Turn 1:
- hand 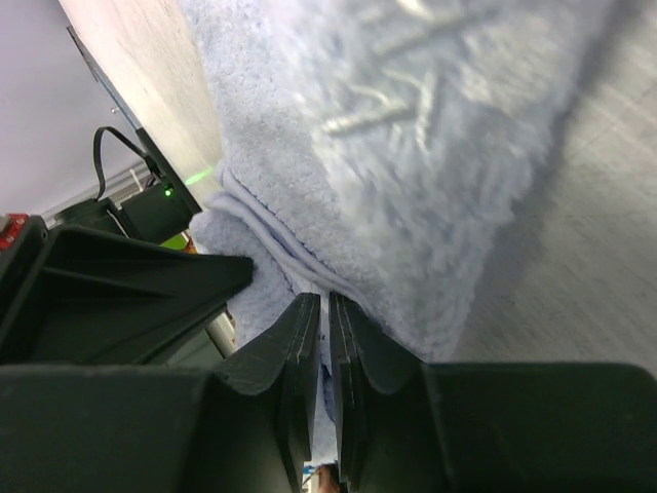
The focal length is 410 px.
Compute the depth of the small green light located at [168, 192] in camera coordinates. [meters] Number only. 0.445
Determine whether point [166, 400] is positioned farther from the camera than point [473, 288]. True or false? False.
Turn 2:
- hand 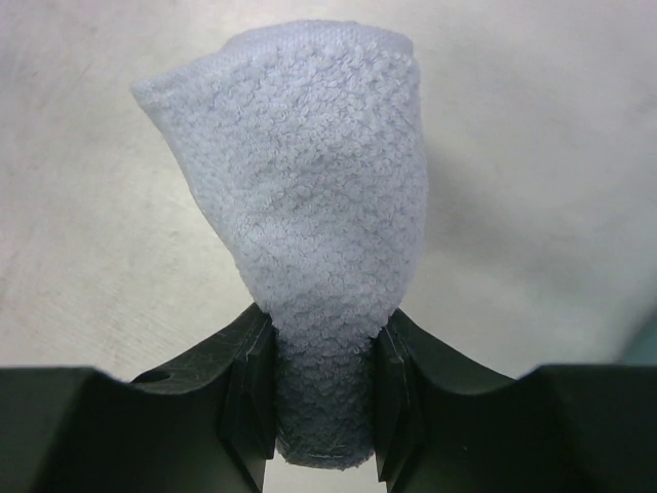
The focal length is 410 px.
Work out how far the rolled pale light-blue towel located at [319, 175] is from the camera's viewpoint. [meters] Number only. 0.098
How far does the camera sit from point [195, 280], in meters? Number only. 0.303
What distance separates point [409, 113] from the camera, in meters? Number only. 0.101
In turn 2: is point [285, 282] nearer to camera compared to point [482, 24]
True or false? True.
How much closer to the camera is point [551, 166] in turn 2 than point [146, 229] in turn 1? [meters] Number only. 0.182
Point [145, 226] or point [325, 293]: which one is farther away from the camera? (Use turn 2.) point [145, 226]
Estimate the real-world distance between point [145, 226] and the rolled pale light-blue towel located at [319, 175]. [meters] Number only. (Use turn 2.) 0.237
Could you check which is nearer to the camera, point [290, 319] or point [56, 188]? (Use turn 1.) point [290, 319]
